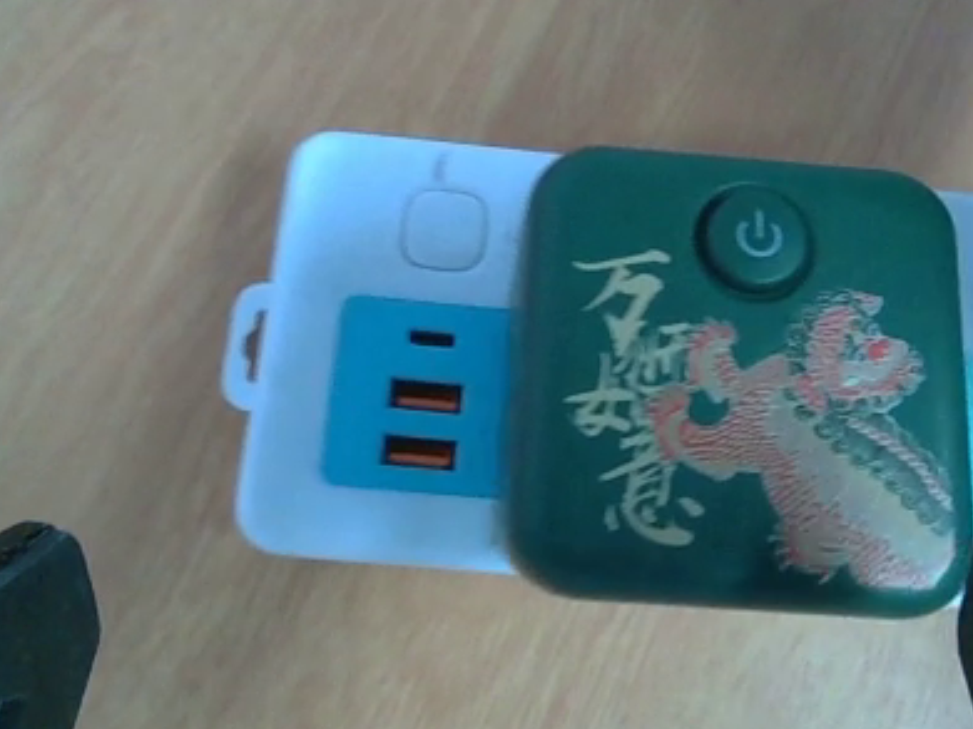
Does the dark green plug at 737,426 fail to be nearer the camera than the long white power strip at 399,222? No.
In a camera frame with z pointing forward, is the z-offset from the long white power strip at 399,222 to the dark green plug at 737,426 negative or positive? Negative.
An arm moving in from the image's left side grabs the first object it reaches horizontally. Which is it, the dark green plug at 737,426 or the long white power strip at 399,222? The long white power strip.
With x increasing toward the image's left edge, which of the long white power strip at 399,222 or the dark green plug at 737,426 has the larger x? The long white power strip.
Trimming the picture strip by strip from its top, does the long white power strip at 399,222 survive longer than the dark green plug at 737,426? No.
